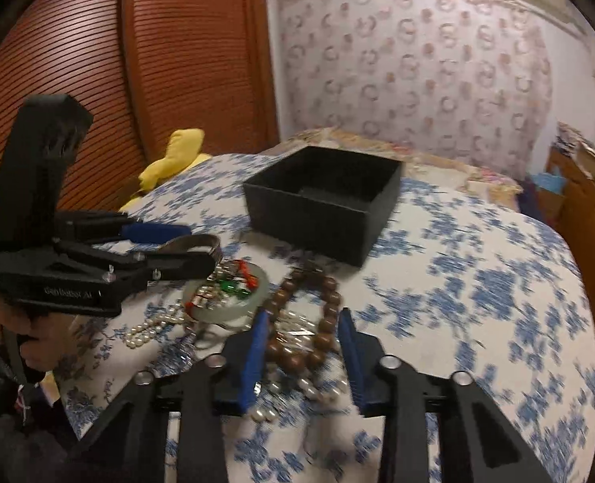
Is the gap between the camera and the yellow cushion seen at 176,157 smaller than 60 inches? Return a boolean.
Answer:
True
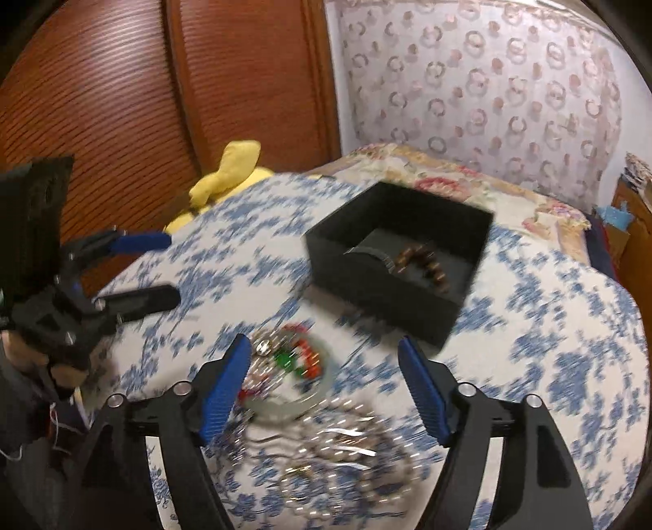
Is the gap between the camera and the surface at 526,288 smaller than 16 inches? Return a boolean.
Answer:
True
